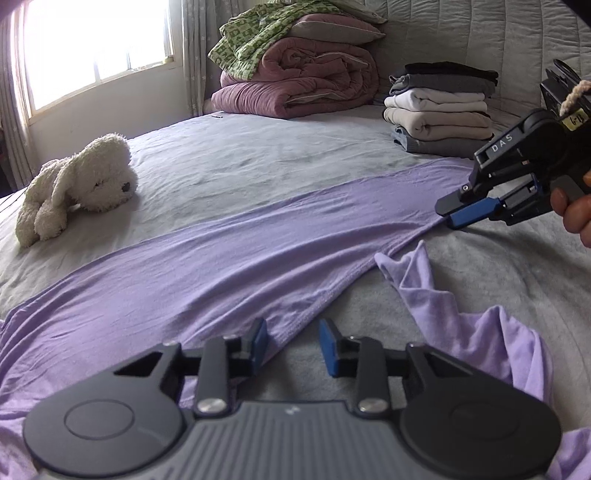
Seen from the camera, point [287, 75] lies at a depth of eighty centimetres.
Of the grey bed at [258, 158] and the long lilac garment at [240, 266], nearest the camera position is the long lilac garment.
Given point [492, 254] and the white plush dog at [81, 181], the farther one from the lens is the white plush dog at [81, 181].
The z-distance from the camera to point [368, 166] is thirty-nine centimetres.
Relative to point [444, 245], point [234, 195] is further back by twelve centimetres.
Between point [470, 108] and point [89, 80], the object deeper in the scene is point [89, 80].
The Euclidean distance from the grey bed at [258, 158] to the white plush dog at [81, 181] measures thirty-one centimetres.
